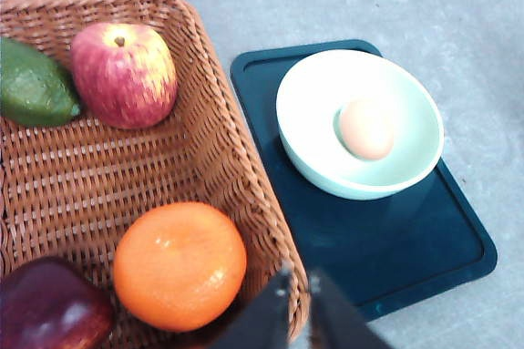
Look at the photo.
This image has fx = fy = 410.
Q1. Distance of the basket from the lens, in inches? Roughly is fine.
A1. 12

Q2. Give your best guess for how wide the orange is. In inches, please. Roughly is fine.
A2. 3

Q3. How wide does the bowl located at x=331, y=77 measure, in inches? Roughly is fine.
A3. 5

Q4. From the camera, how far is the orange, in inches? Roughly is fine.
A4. 9

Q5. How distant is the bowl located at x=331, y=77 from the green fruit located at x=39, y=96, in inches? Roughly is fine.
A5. 9

